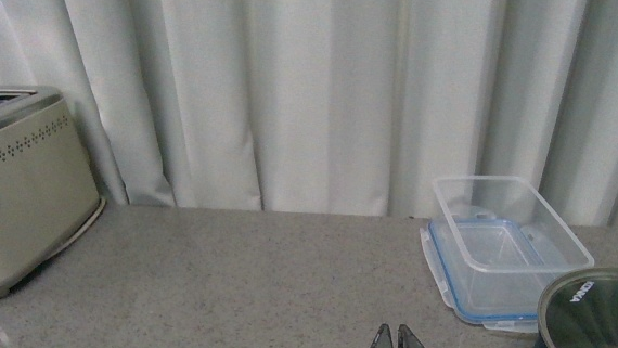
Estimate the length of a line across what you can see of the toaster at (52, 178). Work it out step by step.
True span ≈ 22.0 cm
Opposite edges: (52, 88), (52, 256)
Apparent span = 256 − 88 = 168 px
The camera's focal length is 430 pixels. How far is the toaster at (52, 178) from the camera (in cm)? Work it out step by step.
Depth = focal length × true span / apparent span = 430 × 22.0 / 168 = 56.3 cm
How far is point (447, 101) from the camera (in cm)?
56.2
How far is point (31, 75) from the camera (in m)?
0.582
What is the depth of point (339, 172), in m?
0.623
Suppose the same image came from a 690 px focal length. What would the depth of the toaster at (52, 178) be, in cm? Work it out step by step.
Depth = focal length × true span / apparent span = 690 × 22.0 / 168 = 90.4 cm
